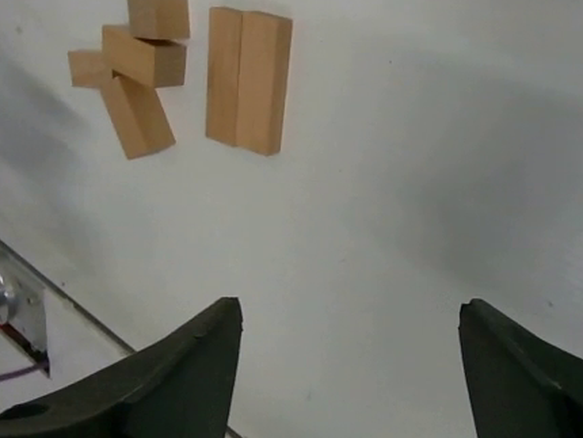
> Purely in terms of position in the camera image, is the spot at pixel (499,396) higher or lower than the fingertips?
Lower
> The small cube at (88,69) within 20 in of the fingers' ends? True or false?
True
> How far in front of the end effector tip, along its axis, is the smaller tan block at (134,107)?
About 20.7 cm
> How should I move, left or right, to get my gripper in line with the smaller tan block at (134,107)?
Left
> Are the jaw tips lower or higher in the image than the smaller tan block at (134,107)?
Lower
